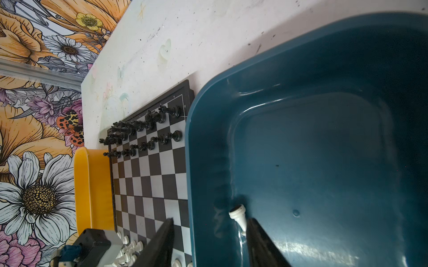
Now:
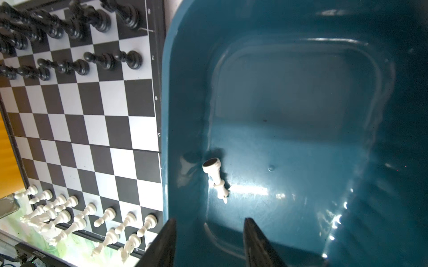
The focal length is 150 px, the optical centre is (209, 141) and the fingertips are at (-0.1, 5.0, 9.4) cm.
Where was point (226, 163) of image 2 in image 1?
[252, 209]
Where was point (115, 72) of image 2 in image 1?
[167, 145]
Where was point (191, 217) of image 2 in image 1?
[222, 265]
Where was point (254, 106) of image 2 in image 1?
[265, 154]
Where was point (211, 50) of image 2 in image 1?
[221, 120]
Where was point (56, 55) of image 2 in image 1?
[139, 140]
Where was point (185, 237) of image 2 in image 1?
out of view
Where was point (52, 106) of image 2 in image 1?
[134, 172]
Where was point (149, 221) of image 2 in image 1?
out of view
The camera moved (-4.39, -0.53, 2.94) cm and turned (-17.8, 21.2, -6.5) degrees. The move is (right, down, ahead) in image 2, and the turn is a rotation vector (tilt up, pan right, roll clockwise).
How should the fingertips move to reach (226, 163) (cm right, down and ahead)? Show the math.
Same point in image 1: (252, 209)
Lens distortion: small
Without the rotation = (252, 209) rotated by (17.8, -21.2, 6.5) degrees = (189, 158)
Parallax in x = 189 − 226 = -37 px
Pixels from centre = 189 − 209 = -20 px
Depth = (focal length × move right − pixels from centre × move ahead) ÷ parallax = (150 × (-4.39) − (-20) × 2.94) ÷ (-37) = (-658.5 − (-58.8)) ÷ (-37) = -599.7 ÷ (-37) = 16.2 cm
Right of the camera ≈ 1.9 cm
Down from the camera ≈ 2.2 cm
From the fingertips = (right, down, depth) − fingertips = (1.9, 2.2, 16.2) − (-0.1, 5.0, 9.4) = (2.0, -2.8, 6.8) cm
Is that point where the fingertips would close? no
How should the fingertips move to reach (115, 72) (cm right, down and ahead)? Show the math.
Same point in image 1: (167, 145)
Lens distortion: small
Without the rotation = (167, 145) rotated by (17.8, -21.2, 6.5) degrees = (95, 82)
Parallax in x = 95 − 115 = -20 px
Pixels from centre = 95 − 209 = -114 px
Depth = (focal length × move right − pixels from centre × move ahead) ÷ parallax = (150 × (-4.39) − (-114) × 2.94) ÷ (-20) = (-658.5 − (-335.16)) ÷ (-20) = -323.34 ÷ (-20) = 16.2 cm
Right of the camera ≈ -10.2 cm
Down from the camera ≈ -6.9 cm
From the fingertips = (right, down, depth) − fingertips = (-10.2, -6.9, 16.2) − (-0.1, 5.0, 9.4) = (-10.1, -11.9, 6.8) cm
Is that point where the fingertips would close? no
